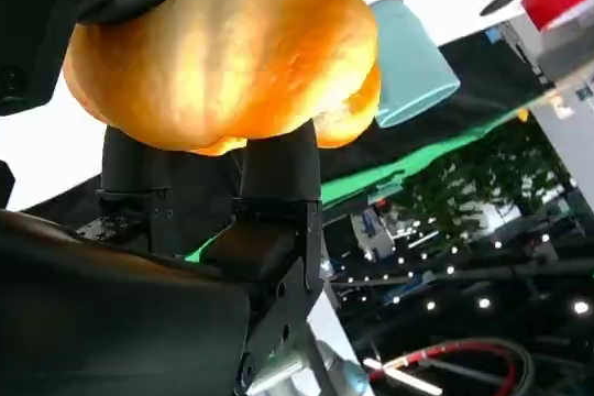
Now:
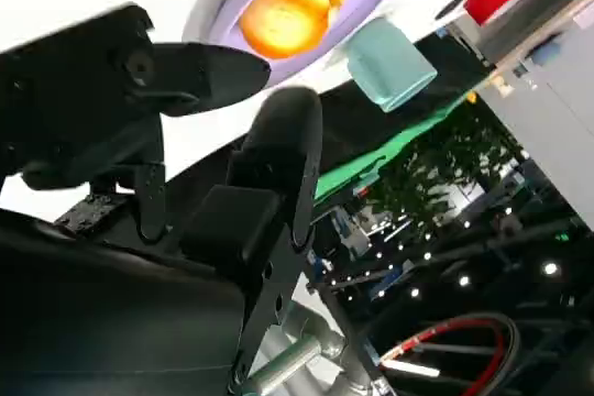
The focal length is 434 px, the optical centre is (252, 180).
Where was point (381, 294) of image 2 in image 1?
[395, 300]
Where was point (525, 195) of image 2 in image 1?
[566, 224]
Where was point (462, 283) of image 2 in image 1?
[482, 305]
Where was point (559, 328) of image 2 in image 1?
[579, 372]
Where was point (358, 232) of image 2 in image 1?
[383, 233]
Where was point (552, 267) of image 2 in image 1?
[583, 307]
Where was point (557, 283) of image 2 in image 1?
[585, 324]
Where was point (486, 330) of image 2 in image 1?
[499, 358]
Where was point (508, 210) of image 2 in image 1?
[545, 238]
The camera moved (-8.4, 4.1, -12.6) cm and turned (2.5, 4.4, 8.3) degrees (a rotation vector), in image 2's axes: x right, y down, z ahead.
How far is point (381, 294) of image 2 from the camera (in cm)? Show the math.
Same point in image 1: (395, 300)
Lens distortion: small
Corrected for the turn = (395, 300) rotated by (-2.5, -4.4, -8.3) degrees = (377, 298)
Shift in x = 377 − 381 = -4 px, too small to triangulate
Estimated depth ≈ 529.2 cm
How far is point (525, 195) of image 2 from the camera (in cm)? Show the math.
Same point in image 1: (566, 224)
Lens distortion: small
Corrected for the turn = (566, 224) rotated by (-2.5, -4.4, -8.3) degrees = (523, 199)
Shift in y = 199 − 195 = 4 px, too small to triangulate
Estimated depth ≈ 447.6 cm
